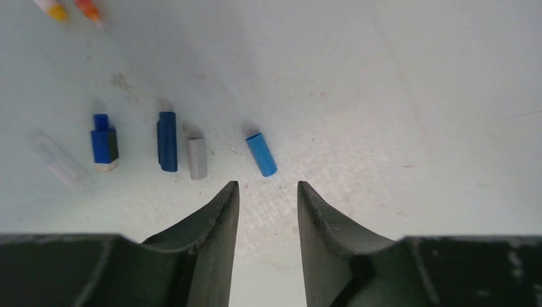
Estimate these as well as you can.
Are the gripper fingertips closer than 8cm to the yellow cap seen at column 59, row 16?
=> No.
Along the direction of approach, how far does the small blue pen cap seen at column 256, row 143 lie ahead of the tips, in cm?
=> I'd say 4.8cm.
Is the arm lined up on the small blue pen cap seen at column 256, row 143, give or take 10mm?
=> No.
